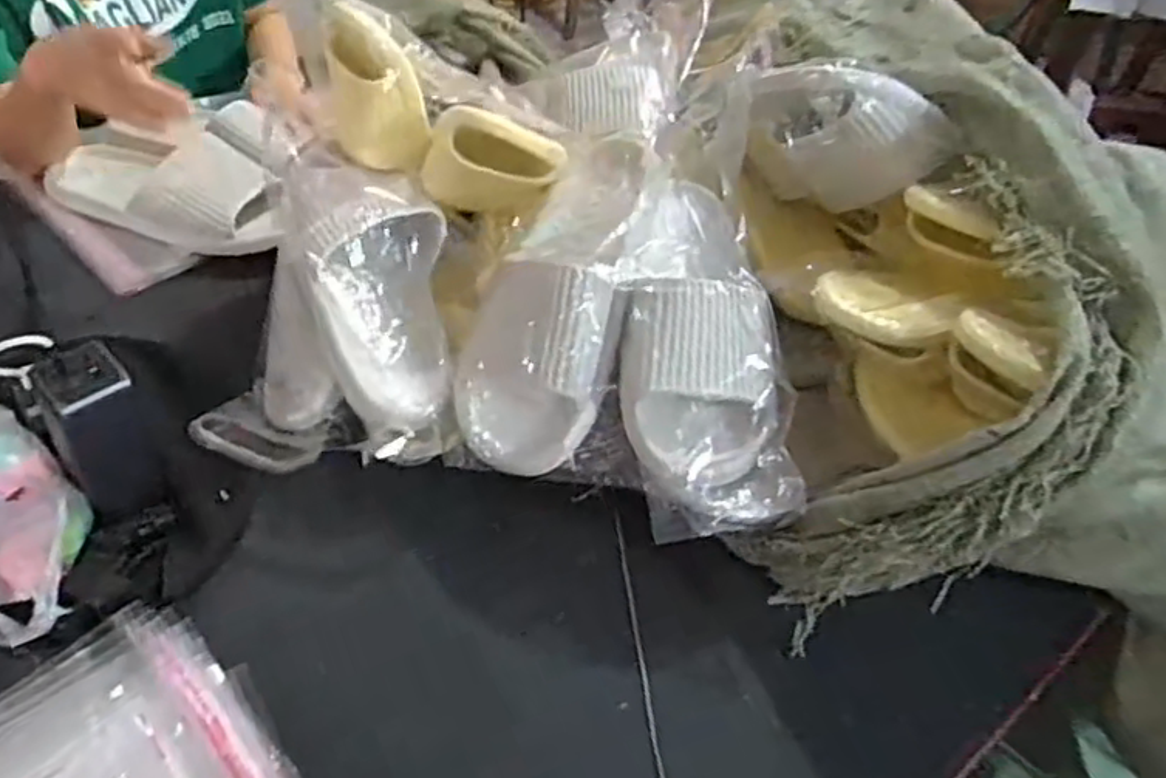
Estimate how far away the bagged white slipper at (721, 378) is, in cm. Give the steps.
Edge pixels: (678, 178), (724, 532)
Physical size across the view ≈ 24.3 cm
Apparent size = sqrt((724 - 678)^2 + (532 - 178)^2) = 357 px
Focal length ≈ 890 px
Distance = focal length * physical size / apparent size = 890 * 24.3 / 357 = 60.6 cm
